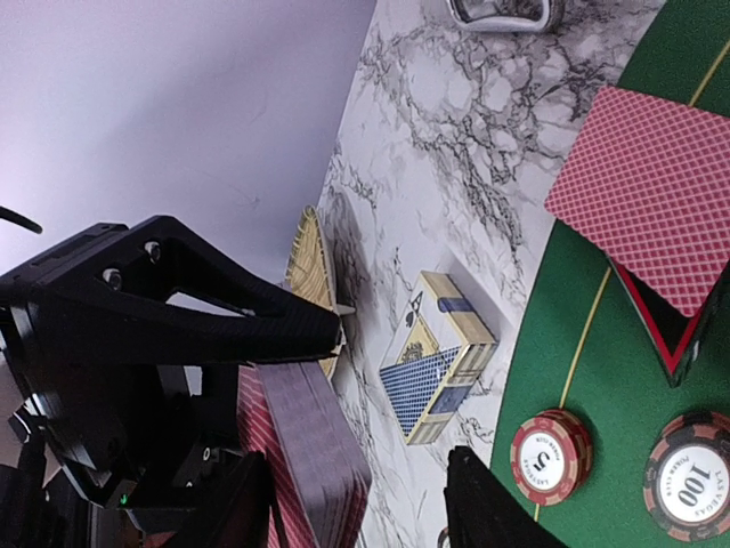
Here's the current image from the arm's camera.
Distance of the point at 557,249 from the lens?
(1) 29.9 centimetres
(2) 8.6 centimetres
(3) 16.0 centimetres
3
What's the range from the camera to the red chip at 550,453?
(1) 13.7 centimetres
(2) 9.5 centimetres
1
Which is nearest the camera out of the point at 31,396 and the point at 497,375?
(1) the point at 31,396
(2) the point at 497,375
1
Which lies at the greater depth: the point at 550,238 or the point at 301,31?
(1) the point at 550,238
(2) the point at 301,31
2
